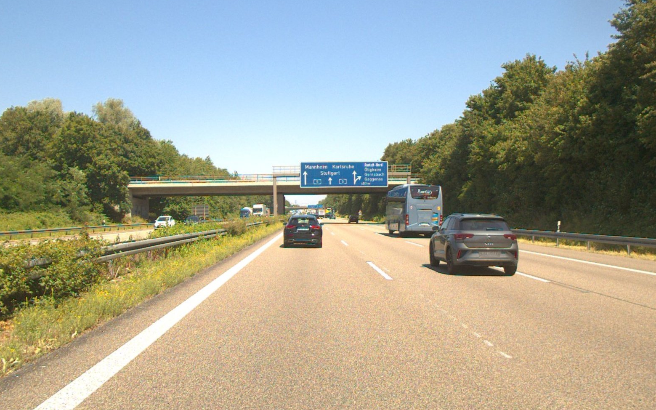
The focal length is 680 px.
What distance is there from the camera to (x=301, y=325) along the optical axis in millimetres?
9395

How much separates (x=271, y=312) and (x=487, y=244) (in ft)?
23.8

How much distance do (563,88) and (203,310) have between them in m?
44.9

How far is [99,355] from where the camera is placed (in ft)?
24.2

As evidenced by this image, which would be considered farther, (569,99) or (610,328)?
(569,99)

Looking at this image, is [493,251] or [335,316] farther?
[493,251]

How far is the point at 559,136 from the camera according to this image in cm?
4682

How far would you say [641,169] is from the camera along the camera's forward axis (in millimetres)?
36163

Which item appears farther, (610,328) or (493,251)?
(493,251)

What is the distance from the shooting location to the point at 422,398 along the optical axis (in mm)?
5704

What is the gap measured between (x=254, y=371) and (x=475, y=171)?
6337 cm

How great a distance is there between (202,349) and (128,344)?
3.10 ft

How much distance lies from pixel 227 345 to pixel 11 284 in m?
3.82

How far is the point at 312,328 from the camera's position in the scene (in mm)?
9155

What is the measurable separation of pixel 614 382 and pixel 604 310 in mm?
5277

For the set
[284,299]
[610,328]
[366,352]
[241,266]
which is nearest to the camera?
[366,352]

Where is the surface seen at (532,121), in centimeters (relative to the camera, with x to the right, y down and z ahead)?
(1635, -638, 5435)

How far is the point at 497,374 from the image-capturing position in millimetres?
6626

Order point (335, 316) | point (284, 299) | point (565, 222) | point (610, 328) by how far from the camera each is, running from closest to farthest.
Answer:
point (610, 328), point (335, 316), point (284, 299), point (565, 222)

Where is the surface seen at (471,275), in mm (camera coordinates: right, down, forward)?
(3495, 1623, 16513)

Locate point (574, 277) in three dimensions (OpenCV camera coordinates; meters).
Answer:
(6.26, 1.75, 17.24)

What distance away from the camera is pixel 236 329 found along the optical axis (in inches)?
353

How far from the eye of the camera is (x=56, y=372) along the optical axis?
21.6ft
